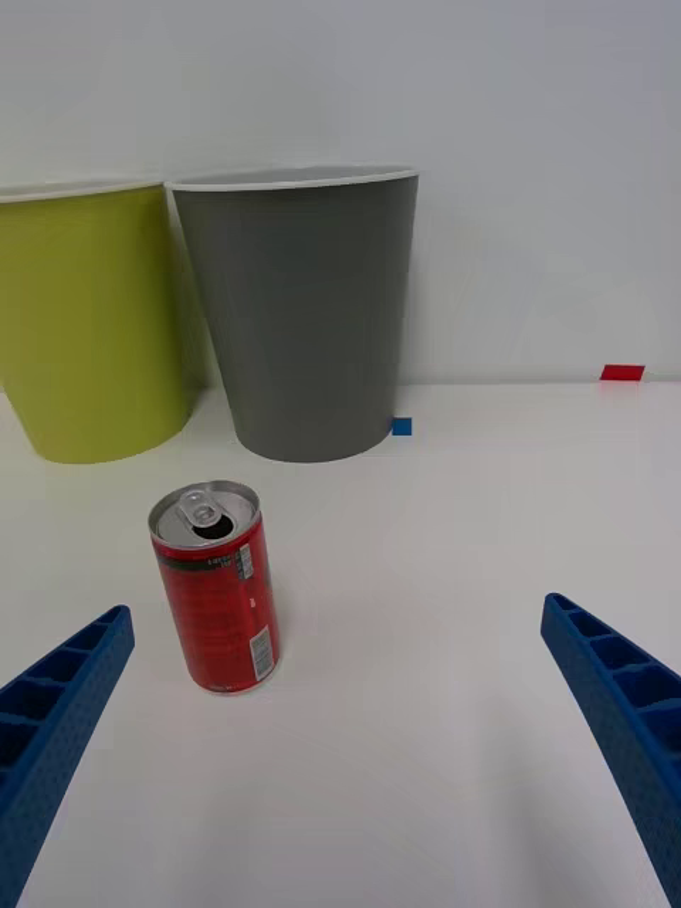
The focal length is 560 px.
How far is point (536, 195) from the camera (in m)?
0.535
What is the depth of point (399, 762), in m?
0.256
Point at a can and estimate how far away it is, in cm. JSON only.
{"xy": [214, 593], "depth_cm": 25.4}
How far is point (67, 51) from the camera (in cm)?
50.5
